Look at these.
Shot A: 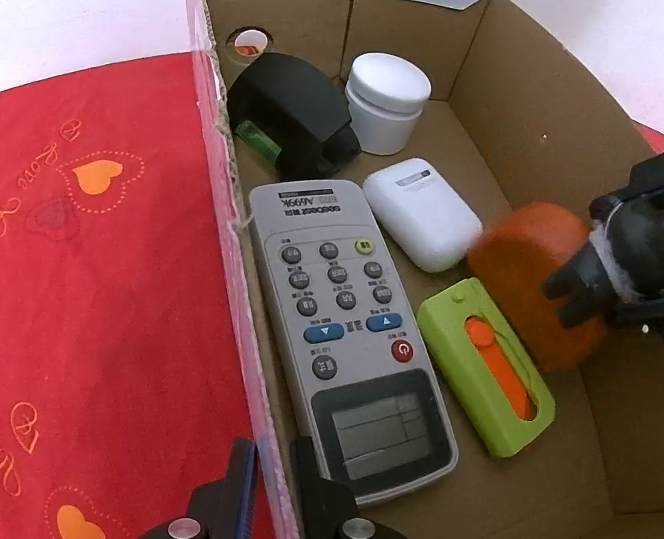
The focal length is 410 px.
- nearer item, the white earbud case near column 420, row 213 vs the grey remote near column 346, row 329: The grey remote.
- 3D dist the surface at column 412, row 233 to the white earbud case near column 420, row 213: 1.4 cm.
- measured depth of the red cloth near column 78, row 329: 17.9 cm.
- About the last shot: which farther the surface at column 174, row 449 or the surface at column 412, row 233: The surface at column 412, row 233.
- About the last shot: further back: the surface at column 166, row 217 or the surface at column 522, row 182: The surface at column 522, row 182.
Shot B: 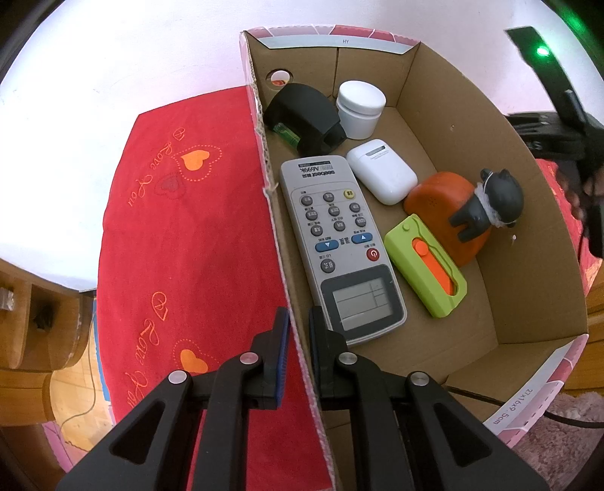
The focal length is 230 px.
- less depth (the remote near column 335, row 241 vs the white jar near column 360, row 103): The remote.
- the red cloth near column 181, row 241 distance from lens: 19.5 cm.
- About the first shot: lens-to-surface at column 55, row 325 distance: 17.7 cm.
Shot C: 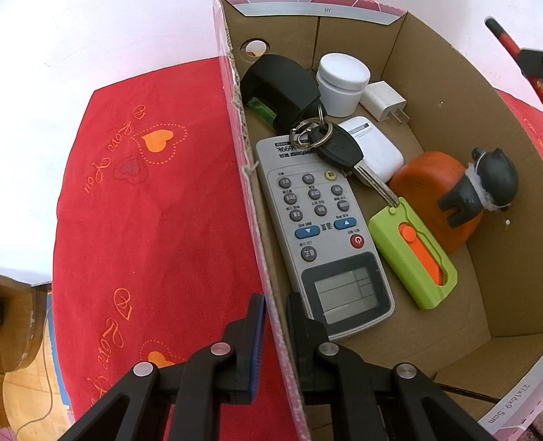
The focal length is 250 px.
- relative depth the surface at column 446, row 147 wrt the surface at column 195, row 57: -7.0 cm.
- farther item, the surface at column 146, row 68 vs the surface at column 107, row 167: The surface at column 146, row 68.
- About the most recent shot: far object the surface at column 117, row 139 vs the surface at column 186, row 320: The surface at column 117, row 139.
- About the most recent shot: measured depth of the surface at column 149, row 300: 15.4 cm.
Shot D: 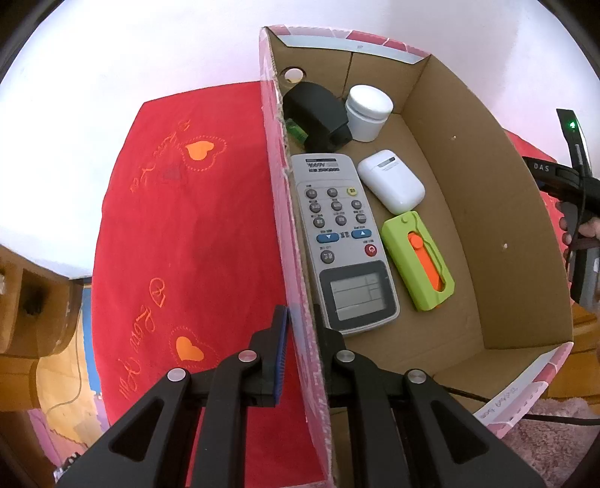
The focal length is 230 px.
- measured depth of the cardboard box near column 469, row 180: 20.4 cm.
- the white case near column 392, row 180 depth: 21.2 cm.
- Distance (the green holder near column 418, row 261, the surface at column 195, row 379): 19.4 cm.
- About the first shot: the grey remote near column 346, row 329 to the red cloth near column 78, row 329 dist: 13.8 cm.
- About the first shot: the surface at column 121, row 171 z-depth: 23.2 cm.
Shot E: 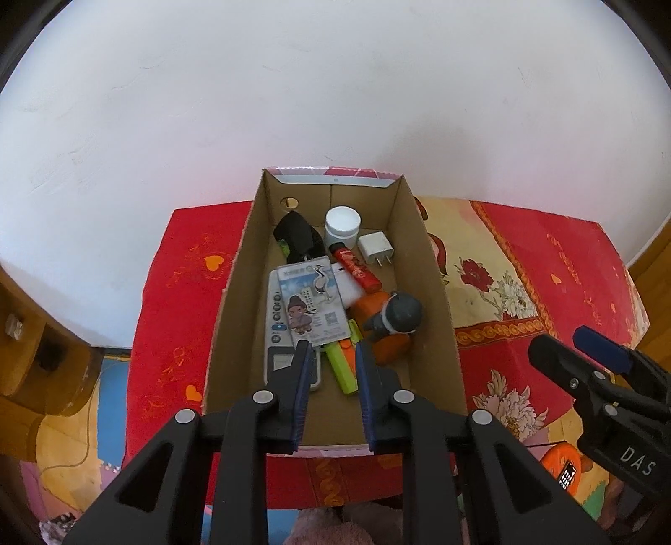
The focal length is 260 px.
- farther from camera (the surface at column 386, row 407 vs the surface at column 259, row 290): The surface at column 259, row 290.
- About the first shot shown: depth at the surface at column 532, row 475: 20.7 cm.
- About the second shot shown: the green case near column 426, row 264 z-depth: 18.2 cm.
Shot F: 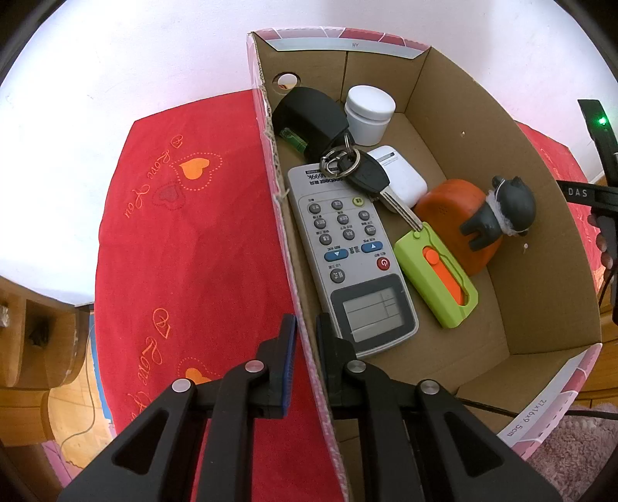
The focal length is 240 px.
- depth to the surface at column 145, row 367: 14.9 cm.
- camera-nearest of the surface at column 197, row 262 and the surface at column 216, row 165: The surface at column 197, row 262.
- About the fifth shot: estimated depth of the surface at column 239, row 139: 30.6 cm.
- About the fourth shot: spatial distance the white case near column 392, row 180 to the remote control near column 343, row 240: 8.7 cm.
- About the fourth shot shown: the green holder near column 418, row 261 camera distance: 18.7 cm.
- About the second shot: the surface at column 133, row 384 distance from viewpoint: 14.3 cm.
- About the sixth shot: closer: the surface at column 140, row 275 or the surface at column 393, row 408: The surface at column 393, row 408.
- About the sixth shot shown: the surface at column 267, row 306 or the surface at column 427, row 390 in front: The surface at column 427, row 390.
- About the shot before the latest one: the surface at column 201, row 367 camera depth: 22.9 cm.
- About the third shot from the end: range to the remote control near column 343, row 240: 18.6 cm.
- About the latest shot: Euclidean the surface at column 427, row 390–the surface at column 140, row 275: 22.5 cm.
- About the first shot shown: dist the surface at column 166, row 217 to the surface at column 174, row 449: 13.0 cm.
